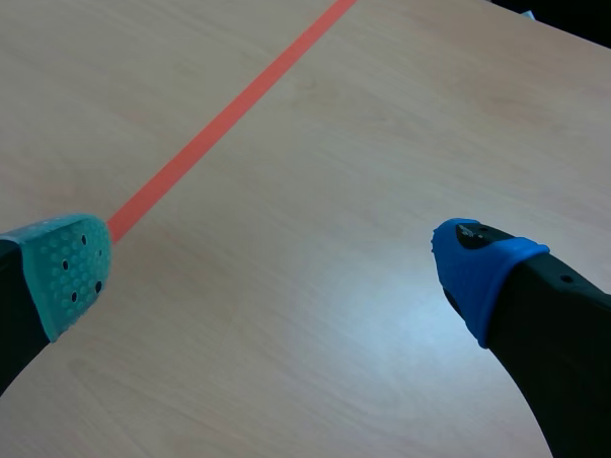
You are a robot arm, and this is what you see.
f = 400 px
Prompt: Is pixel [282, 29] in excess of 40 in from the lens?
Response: No.

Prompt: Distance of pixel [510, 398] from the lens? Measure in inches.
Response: Its depth is about 11.0 in.

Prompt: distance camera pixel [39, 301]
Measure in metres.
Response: The camera is 0.087 m from pixel [39, 301].

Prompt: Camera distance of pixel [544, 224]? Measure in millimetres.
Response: The camera is 355 mm from pixel [544, 224].

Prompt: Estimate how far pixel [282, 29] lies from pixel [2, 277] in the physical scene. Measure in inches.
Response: Close to 17.9 in.

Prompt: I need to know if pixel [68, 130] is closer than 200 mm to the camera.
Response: No.

